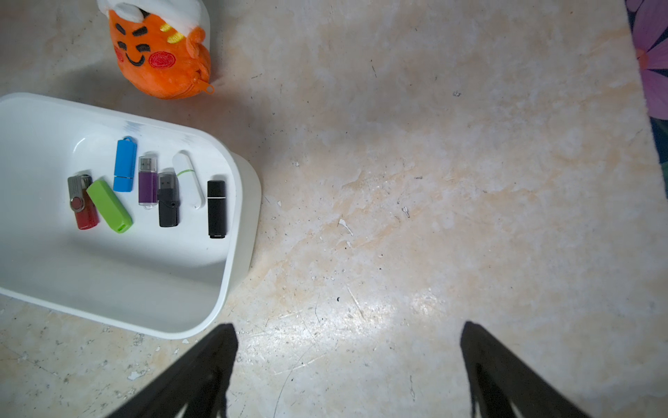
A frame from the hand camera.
depth from camera for the box at 108,271
(A) 25.0 cm
(B) 41.7 cm
A
Would lining up on the box at 108,271 mean heading right?
(A) No
(B) Yes
A
